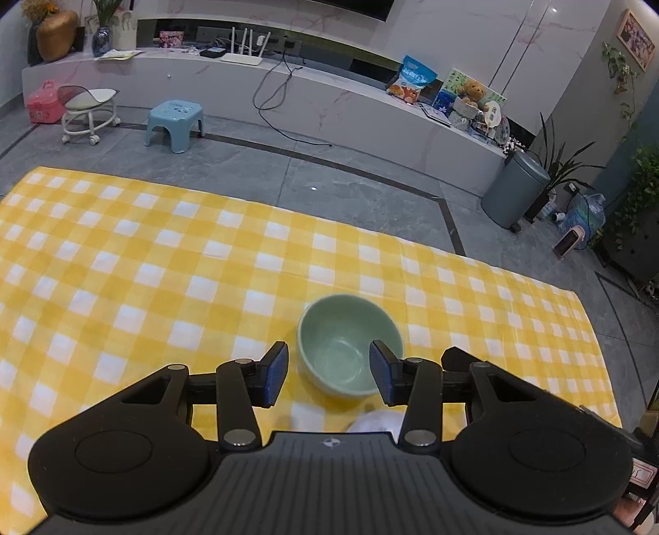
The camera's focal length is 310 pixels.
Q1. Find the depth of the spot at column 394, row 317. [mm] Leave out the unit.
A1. 337

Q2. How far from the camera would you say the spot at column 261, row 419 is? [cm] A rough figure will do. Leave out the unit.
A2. 23

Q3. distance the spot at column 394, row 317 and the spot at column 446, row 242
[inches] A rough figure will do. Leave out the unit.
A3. 36

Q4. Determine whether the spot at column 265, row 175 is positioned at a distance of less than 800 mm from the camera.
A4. no

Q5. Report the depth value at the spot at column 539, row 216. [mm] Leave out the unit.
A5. 1698

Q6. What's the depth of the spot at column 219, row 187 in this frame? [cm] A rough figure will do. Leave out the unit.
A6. 96

